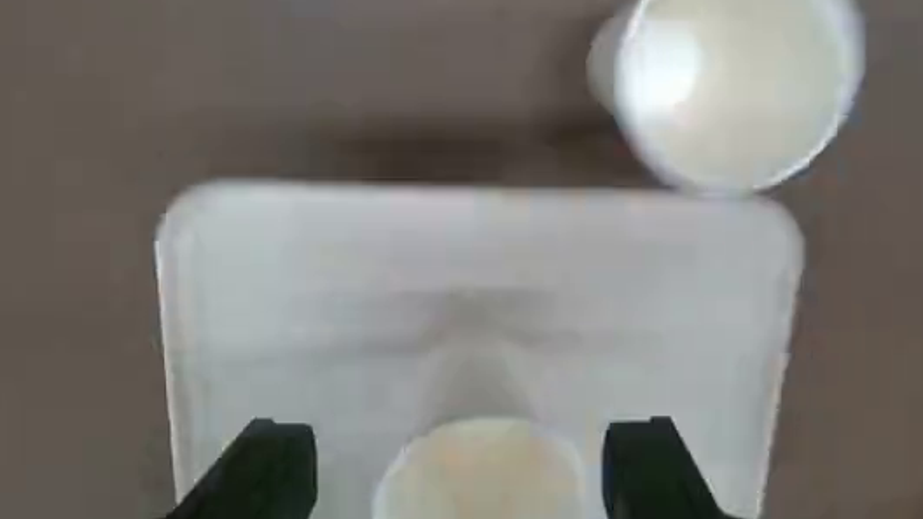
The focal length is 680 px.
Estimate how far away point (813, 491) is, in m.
0.374
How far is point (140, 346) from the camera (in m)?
0.315
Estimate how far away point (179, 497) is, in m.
0.333
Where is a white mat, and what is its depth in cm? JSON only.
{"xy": [292, 355], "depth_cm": 32.2}
